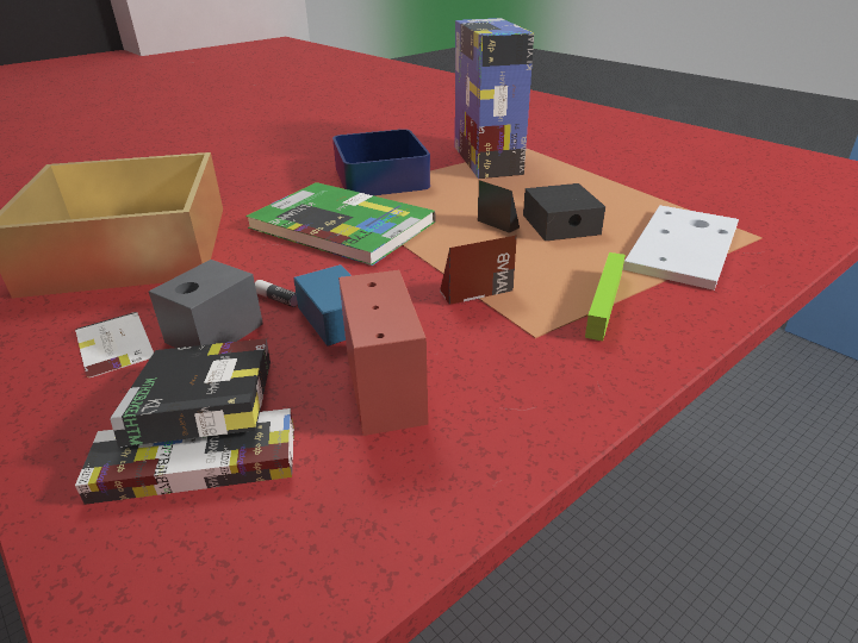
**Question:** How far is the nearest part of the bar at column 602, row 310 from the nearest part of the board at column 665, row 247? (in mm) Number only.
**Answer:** 13

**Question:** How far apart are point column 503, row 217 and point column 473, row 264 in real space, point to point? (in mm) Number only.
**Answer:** 163

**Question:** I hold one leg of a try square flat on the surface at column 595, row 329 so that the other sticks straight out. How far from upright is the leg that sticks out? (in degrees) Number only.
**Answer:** 90

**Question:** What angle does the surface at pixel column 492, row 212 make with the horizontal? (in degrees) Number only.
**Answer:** 90

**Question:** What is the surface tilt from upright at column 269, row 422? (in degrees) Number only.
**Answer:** 90

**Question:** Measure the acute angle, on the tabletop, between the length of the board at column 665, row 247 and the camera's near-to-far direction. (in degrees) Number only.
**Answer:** 30

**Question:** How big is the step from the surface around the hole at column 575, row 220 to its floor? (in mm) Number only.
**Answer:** 9

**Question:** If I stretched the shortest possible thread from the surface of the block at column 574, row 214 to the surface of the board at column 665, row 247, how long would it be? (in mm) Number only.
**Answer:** 44

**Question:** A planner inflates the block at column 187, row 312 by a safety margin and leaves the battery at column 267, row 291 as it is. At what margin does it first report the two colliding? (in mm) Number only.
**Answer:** 32

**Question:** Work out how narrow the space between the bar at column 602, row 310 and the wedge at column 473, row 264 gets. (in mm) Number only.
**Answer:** 80

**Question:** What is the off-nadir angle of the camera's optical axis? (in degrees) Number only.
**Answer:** 56

